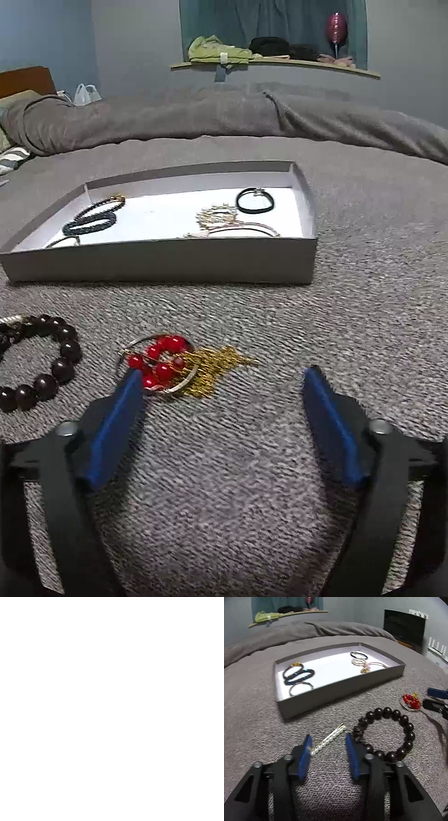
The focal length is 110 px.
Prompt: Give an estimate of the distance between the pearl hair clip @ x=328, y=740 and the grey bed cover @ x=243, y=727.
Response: Best guess: 5.7 inches.

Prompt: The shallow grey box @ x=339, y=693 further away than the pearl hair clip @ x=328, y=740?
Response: yes

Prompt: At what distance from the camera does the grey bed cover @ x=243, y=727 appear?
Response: Somewhere near 4.9 inches.

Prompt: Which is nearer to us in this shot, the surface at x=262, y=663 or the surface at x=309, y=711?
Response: Should be the surface at x=309, y=711.

